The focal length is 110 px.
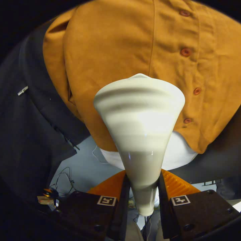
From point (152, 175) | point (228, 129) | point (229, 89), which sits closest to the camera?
point (152, 175)

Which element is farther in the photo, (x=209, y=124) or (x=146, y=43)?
(x=209, y=124)

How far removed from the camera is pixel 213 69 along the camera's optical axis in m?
0.12

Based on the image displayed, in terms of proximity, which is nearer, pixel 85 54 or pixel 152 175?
pixel 152 175

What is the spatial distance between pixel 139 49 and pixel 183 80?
3.52 inches

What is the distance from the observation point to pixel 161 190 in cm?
7.9

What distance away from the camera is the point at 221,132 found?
18.8 centimetres

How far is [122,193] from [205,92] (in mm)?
217

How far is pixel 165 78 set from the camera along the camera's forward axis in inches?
5.72

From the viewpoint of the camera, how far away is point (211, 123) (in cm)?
17.6

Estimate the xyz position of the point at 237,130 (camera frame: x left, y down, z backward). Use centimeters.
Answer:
(-26.3, 2.4, -14.0)

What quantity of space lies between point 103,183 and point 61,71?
0.22 metres

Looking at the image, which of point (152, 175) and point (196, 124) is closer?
point (152, 175)

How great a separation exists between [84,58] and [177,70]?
149 millimetres

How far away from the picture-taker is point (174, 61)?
0.13 meters

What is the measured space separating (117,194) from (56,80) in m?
0.23

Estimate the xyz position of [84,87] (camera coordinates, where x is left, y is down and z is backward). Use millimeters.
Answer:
(63, -64, -174)

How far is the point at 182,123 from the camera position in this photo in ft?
0.61

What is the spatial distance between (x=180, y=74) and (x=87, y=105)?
0.17 meters

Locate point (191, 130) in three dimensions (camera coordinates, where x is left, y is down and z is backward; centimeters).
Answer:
(-15.0, 2.3, -19.6)

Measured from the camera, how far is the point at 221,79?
12.2cm

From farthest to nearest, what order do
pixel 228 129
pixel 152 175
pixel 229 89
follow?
1. pixel 228 129
2. pixel 229 89
3. pixel 152 175

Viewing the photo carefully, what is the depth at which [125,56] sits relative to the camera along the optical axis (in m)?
0.14
